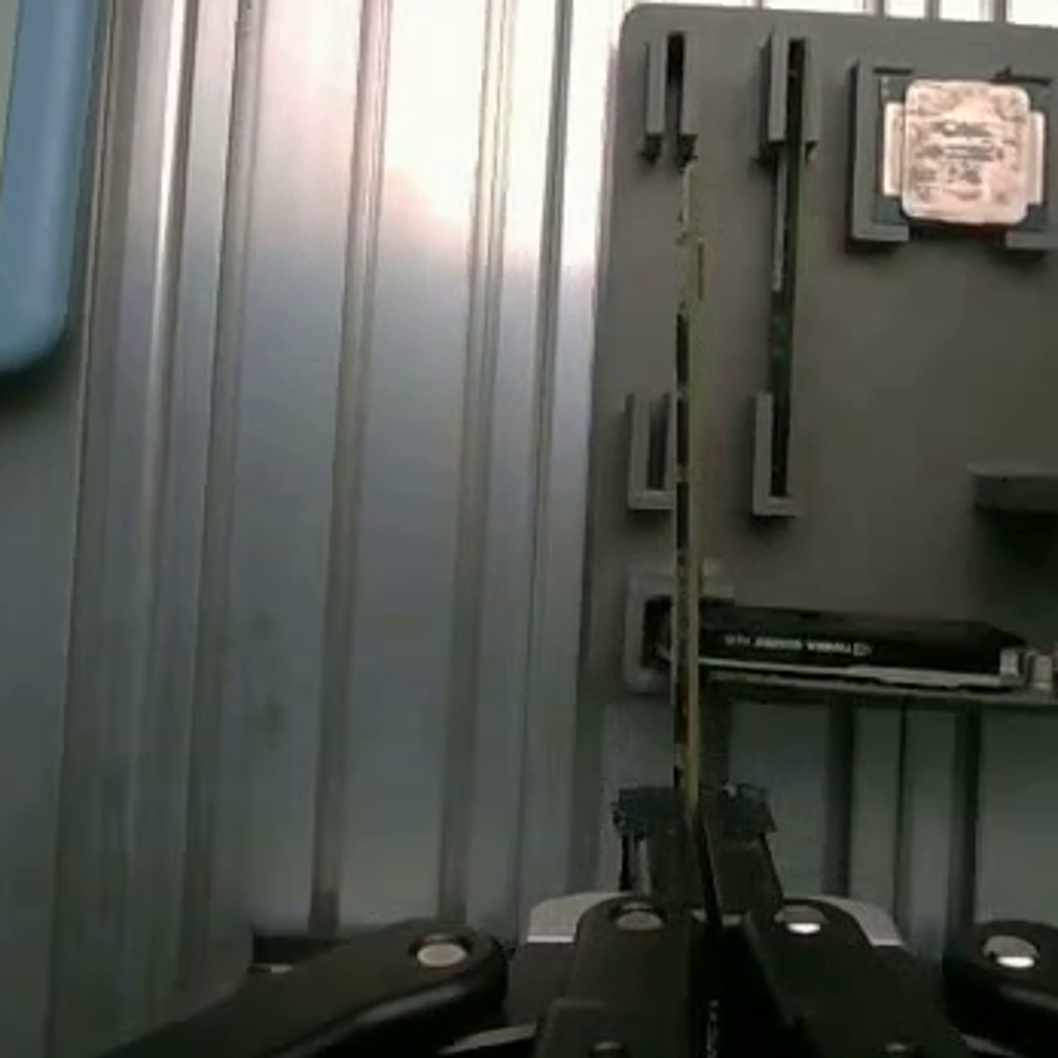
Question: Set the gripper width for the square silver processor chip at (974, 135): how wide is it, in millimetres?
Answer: 44

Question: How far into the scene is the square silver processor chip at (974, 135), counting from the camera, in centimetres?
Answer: 36.5

